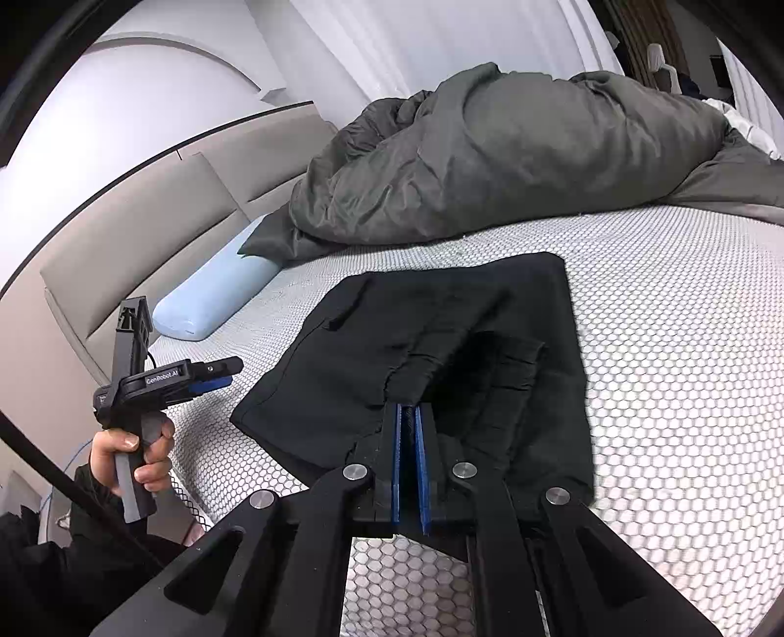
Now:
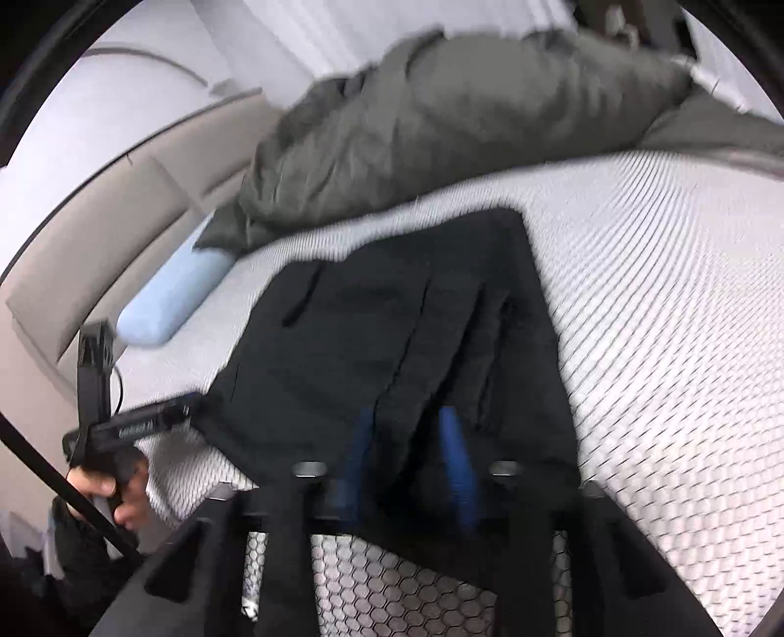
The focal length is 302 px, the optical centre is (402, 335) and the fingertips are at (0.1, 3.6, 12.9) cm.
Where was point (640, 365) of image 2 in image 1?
[654, 407]
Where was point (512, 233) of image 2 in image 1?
[554, 280]
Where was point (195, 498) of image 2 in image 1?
[224, 480]
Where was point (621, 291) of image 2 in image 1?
[645, 341]
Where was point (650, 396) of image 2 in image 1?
[659, 433]
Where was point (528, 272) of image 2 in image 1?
[567, 318]
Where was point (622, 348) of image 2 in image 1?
[640, 391]
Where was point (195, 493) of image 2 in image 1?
[226, 475]
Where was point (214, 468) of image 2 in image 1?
[250, 459]
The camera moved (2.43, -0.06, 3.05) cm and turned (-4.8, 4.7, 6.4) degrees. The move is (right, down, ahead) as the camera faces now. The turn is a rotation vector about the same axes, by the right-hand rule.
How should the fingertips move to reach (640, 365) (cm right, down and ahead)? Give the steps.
Match in image 1: (654, 407)
Lens distortion: too large to triangulate
Depth by eye ≈ 14.9 cm
Right of the camera ≈ 15.4 cm
Down from the camera ≈ 1.9 cm
Offset = (right, down, depth) − fingertips = (15.4, 1.9, 14.9) − (0.1, 3.6, 12.9) = (15.3, -1.7, 2.0) cm
Between the fingers? no
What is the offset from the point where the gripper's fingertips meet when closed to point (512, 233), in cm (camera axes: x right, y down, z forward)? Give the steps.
Match in image 1: (554, 280)
Lens distortion: too large to triangulate
Depth by eye ≈ 23.7 cm
Right of the camera ≈ 9.5 cm
Down from the camera ≈ -8.8 cm
Offset = (right, down, depth) − fingertips = (9.5, -8.8, 23.7) − (0.1, 3.6, 12.9) = (9.4, -12.4, 10.8) cm
Between the fingers? no
